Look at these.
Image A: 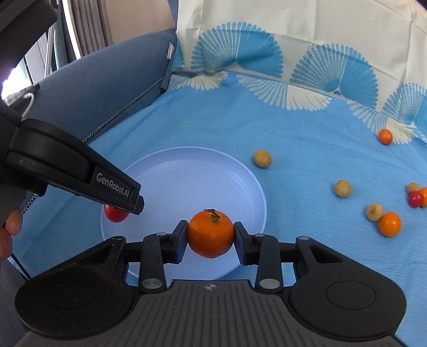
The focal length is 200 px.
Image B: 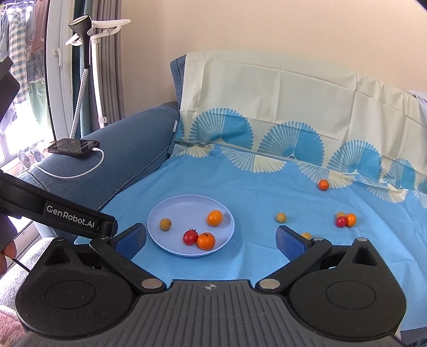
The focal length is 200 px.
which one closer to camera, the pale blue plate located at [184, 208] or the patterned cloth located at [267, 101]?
The pale blue plate is nearer.
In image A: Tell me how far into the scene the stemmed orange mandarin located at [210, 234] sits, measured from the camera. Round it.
12 cm, roughly.
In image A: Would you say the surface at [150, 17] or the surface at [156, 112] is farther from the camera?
That's the surface at [150, 17].
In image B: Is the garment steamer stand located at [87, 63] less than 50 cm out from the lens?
No
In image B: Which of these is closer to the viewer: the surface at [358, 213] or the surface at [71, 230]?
It looks like the surface at [71, 230] is nearer.
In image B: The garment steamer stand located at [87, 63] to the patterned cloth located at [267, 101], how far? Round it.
About 79 cm apart.
